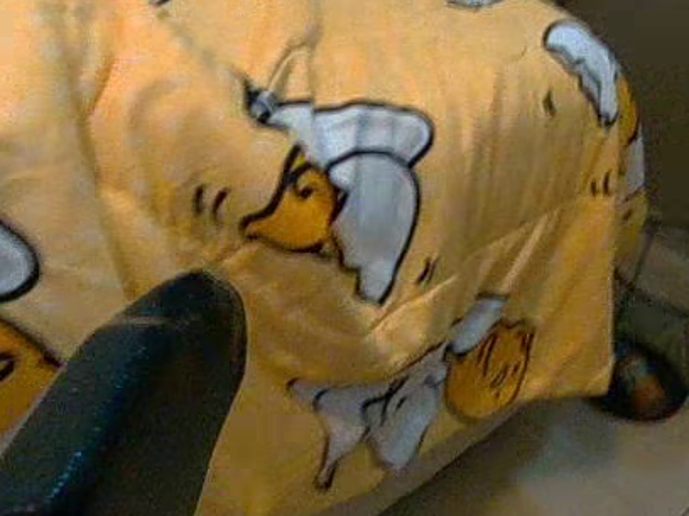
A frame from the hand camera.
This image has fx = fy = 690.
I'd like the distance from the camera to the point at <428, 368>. 64.1 cm
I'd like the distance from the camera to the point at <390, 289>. 54.2 cm
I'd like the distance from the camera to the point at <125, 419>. 6.7 cm
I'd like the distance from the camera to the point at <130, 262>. 41.3 cm
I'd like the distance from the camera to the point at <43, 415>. 6.8 cm
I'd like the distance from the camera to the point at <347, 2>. 63.4 cm
